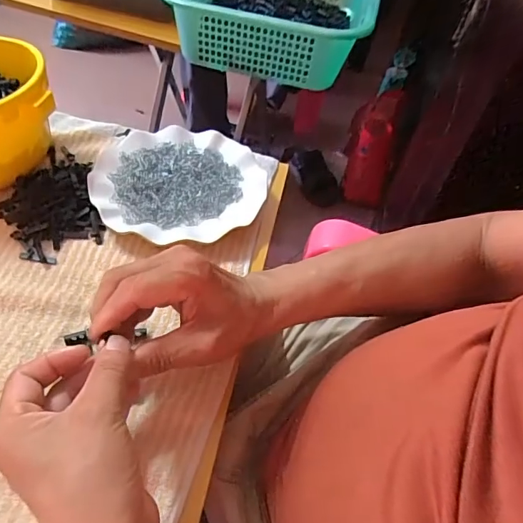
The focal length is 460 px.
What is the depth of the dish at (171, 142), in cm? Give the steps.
Edge pixels: (87, 186), (269, 186)
True size ~ 19.8 cm
Apparent size = 269 - 87 = 182 px
Depth = focal length * true size / apparent size = 460 * 19.8 / 182 = 50.0 cm
